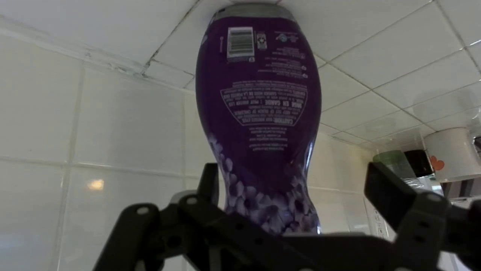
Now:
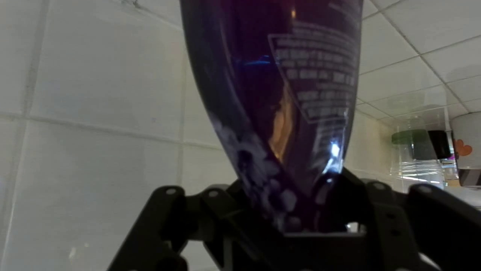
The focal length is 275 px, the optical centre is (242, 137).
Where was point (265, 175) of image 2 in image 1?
moved
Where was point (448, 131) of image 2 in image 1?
[425, 149]
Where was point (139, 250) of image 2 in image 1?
on the gripper
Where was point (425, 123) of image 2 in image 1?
[401, 144]
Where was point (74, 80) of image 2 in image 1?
[102, 135]
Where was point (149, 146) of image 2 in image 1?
[159, 181]
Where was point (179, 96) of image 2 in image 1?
[180, 140]
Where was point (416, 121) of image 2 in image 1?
[393, 143]
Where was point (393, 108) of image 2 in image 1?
[368, 134]
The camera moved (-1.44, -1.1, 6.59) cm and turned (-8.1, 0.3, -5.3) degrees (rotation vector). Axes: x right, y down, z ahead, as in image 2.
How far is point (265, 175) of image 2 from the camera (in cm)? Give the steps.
Match in image 1: it moved, so can't triangulate
Estimated depth ≈ 10.3 cm
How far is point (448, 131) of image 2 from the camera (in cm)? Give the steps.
Match in image 1: (425, 149)
Lens distortion: small
Corrected for the turn = (425, 149) rotated by (8.1, -0.3, 5.3) degrees = (423, 127)
Disparity in x = 423 - 448 = -25 px
Pixels from centre = 423 - 242 = 181 px
Depth = (focal length * move right - pixels from centre * move ahead) / disparity = (275 * (-1.44) - 181 * 6.59) / (-25) = (-396 - 1192.79) / (-25) = -1588.79 / (-25) = 63.6 cm
